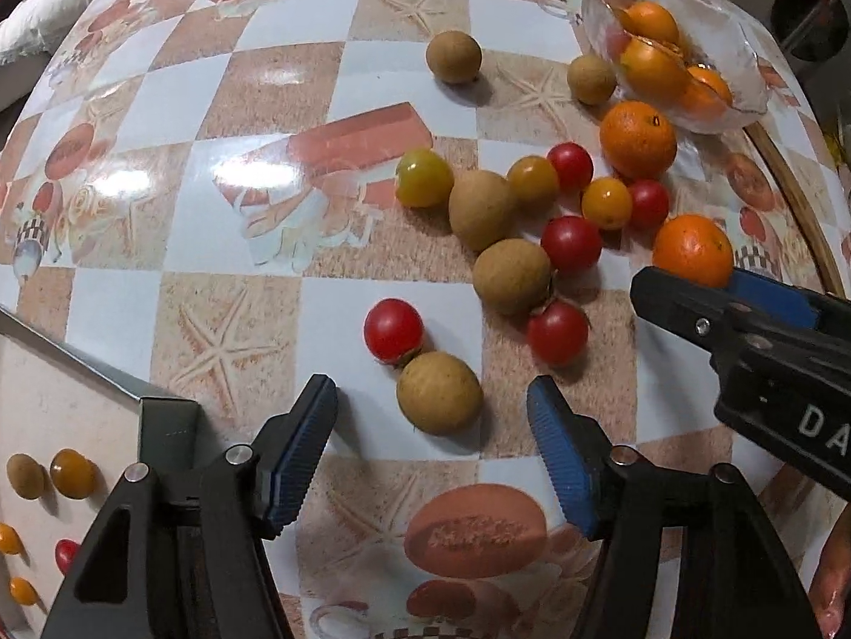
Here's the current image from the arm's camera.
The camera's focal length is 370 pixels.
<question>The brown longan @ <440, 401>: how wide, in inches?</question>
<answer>Roughly 1.1in.</answer>
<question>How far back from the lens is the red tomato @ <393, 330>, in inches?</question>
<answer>Roughly 4.5in.</answer>
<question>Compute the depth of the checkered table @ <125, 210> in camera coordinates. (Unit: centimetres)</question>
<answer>Roughly 13.2cm.</answer>
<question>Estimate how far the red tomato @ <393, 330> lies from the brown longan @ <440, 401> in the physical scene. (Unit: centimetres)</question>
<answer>Roughly 2.6cm.</answer>
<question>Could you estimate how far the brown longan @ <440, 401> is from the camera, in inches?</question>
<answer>Roughly 4.2in.</answer>
